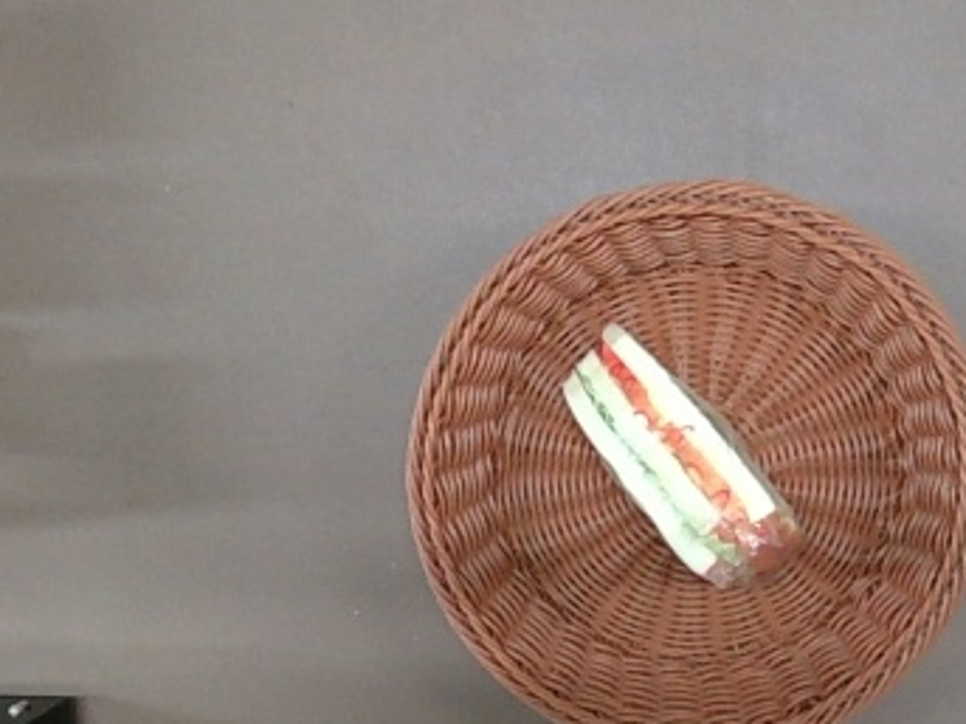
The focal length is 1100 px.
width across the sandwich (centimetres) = 5.3
